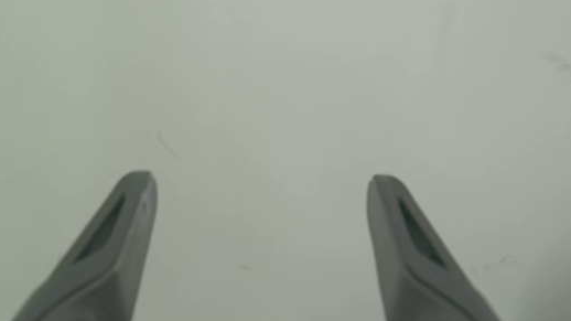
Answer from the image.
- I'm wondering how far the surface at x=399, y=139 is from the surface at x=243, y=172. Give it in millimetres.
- 181 mm
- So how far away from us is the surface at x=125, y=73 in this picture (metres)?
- 0.597 m
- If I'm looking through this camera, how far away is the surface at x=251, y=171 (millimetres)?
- 615 mm
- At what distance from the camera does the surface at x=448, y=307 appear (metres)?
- 0.078 m
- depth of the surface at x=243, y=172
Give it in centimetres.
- 61.9 cm
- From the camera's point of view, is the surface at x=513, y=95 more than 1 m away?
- no
